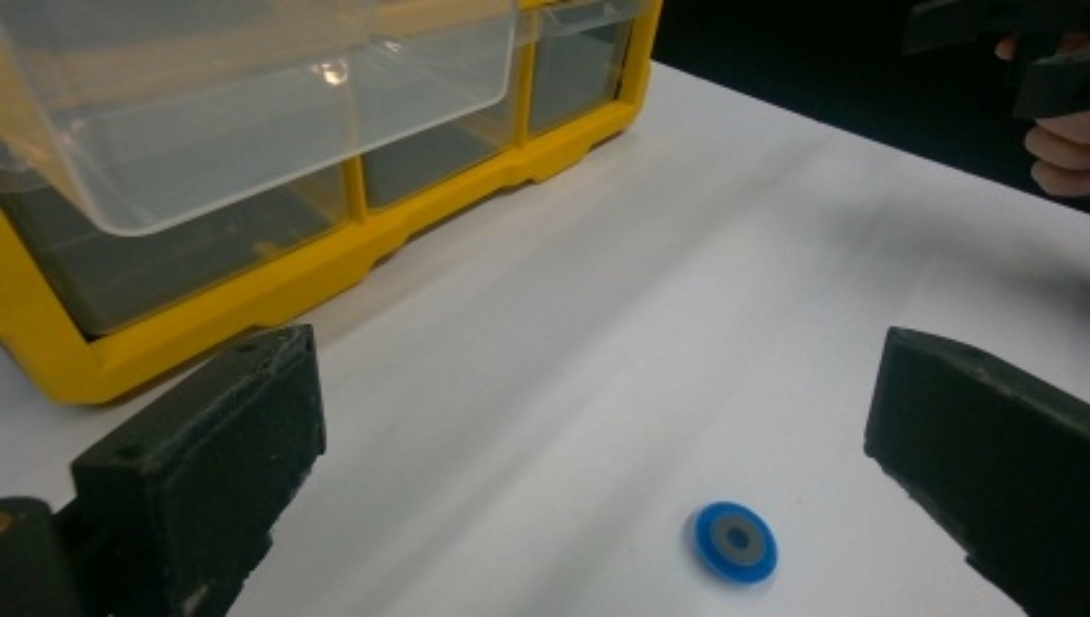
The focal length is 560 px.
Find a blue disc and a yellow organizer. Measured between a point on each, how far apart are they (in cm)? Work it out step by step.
Blue disc: pixel (736, 543), depth ≈ 19.5 cm
Yellow organizer: pixel (106, 322), depth ≈ 20.2 cm
Difference across the image ≈ 24.0 cm
Depth difference = 20.2 - 19.5 = 0.7 cm
Total distance = √(difference across the image² + depth difference²) = √(24.0² + 0.7²) = 24.0 cm
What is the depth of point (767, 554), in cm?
19.4
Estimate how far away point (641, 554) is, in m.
0.196
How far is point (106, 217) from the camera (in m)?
0.103
